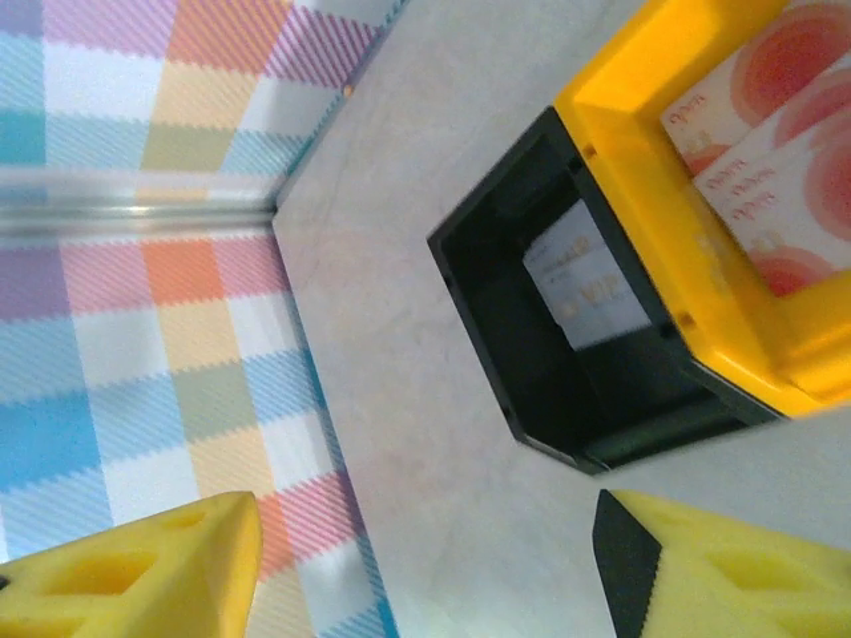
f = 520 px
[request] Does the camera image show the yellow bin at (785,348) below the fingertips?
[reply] no
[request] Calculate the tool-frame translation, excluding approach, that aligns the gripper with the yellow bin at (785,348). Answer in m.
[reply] right 0.161 meters and down 0.041 meters
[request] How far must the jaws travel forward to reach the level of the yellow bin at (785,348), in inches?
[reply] 5.3 inches
